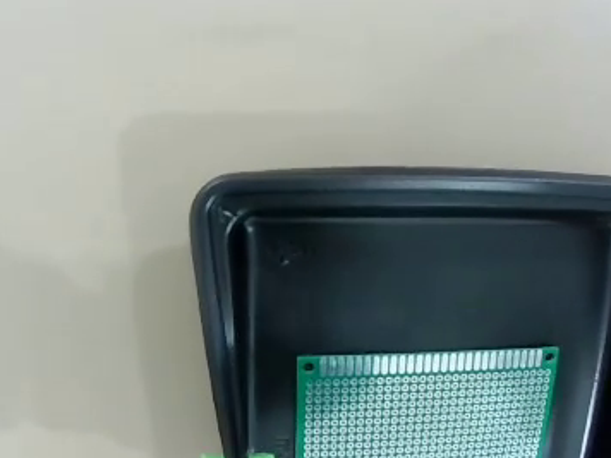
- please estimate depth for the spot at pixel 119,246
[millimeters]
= 156
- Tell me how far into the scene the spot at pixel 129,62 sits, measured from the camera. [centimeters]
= 14.9
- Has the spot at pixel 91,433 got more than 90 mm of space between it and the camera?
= Yep.
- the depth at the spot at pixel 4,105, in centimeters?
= 14.6
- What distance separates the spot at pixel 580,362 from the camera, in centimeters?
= 18.1
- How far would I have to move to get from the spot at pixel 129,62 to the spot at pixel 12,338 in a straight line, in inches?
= 3.2
